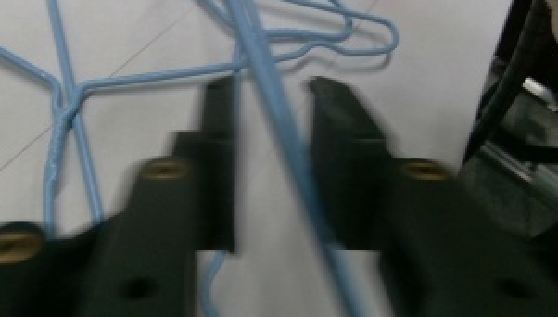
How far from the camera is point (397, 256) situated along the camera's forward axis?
0.07 metres

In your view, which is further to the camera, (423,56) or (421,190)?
(423,56)

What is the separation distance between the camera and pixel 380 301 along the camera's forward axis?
20.6 cm

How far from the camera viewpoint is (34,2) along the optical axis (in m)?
0.21

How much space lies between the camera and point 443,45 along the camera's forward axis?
327 millimetres

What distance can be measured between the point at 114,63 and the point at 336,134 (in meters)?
0.16

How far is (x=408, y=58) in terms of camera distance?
0.996 feet

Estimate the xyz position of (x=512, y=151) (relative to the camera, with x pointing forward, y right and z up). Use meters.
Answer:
(1.308, 0.723, 0.025)

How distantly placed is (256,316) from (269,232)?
3.9cm

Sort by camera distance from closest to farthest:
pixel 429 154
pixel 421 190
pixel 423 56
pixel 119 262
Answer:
1. pixel 119 262
2. pixel 421 190
3. pixel 429 154
4. pixel 423 56

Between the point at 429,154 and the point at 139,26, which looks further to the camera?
the point at 429,154

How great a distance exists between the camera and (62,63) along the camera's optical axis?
0.20 meters

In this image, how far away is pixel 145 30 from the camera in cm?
22.7

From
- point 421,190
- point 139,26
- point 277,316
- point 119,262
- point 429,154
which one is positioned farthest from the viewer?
point 429,154

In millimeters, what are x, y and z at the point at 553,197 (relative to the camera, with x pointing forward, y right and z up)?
(1272, 818, -115)

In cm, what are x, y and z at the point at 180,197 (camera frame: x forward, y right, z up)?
(7.3, -1.8, -0.7)

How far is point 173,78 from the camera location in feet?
0.72

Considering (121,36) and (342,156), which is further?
(121,36)

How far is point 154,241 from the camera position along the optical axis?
62 mm

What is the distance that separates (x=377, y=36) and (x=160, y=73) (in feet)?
0.56

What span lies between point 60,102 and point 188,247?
16.3 centimetres

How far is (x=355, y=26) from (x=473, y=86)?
0.10 meters

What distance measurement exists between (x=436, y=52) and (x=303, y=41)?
0.381 ft
